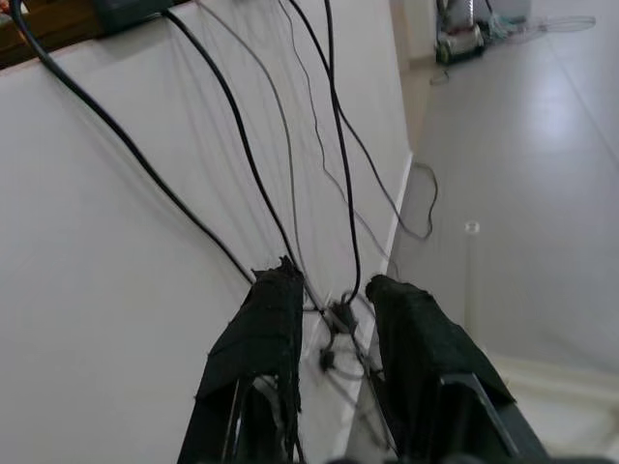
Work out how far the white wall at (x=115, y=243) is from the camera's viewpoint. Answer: 28.6 cm
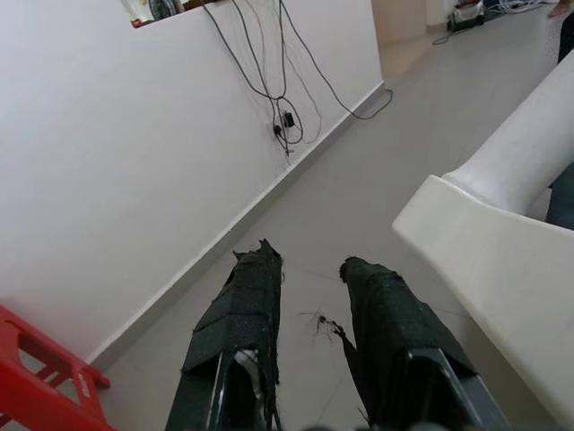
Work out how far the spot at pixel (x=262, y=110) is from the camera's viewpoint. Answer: 154.7 cm
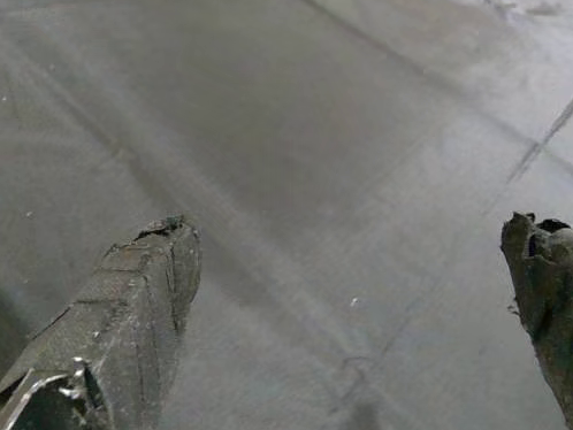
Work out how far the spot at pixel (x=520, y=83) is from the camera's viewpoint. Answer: 34.2 cm
